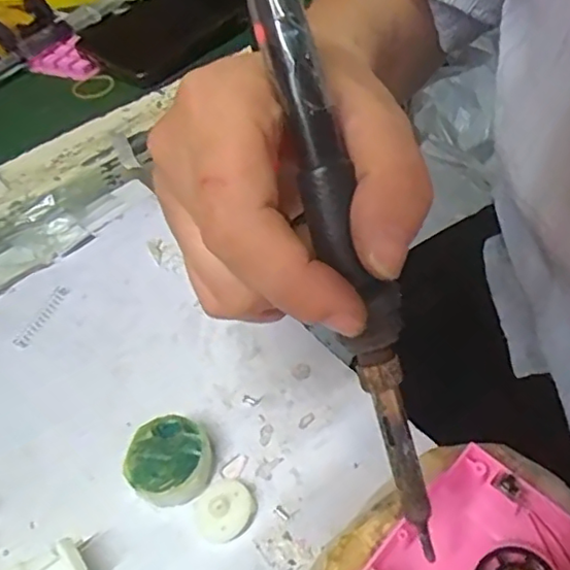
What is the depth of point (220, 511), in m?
0.245
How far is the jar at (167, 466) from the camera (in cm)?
25.7
